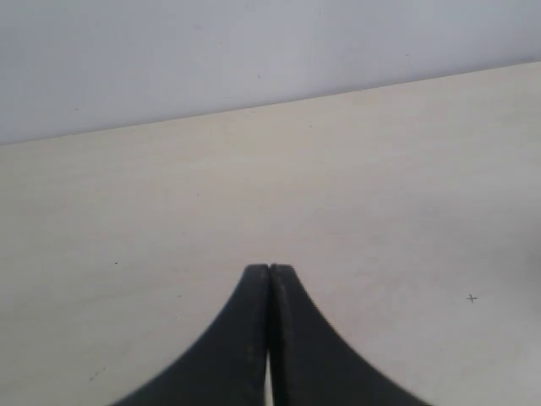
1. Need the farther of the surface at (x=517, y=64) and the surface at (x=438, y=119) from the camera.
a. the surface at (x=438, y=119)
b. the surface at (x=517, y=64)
b.
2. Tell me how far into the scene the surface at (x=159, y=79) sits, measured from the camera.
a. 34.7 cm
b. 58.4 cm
b.
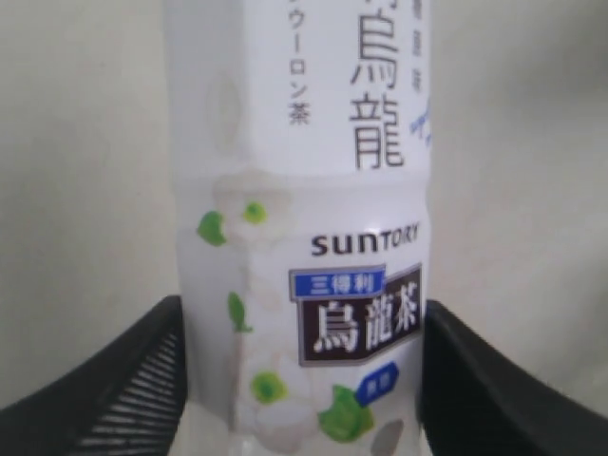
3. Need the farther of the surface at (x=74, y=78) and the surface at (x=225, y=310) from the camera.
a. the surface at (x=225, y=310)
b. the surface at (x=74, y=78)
b.
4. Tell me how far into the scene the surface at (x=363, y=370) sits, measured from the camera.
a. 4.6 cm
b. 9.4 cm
b.
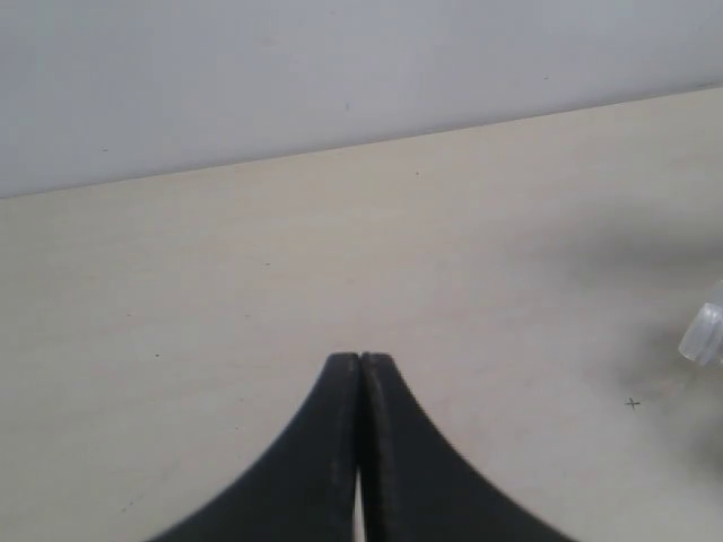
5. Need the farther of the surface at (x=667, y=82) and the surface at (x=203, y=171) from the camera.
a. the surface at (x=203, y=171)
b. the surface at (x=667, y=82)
b.
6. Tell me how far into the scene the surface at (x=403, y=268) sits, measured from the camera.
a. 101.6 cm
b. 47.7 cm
b.
